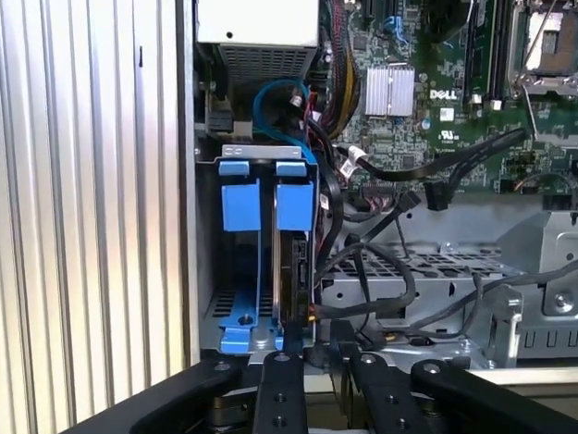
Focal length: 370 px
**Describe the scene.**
An open Dell computer chassis is seen from above, with a green circuit board, bundled cables and a drive bay with blue plastic parts. A ridged, light-coloured surface lies to the left of it. Black gripper fingers reach in from the bottom edge.

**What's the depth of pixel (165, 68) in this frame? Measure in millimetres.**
340

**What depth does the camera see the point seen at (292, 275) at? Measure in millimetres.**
220

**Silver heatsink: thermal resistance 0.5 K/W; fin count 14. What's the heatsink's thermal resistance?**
The heatsink's thermal resistance is 0.5 K/W.

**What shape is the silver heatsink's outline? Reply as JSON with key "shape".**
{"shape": "square"}

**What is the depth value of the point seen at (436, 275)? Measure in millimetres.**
291

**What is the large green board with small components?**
A computer motherboard

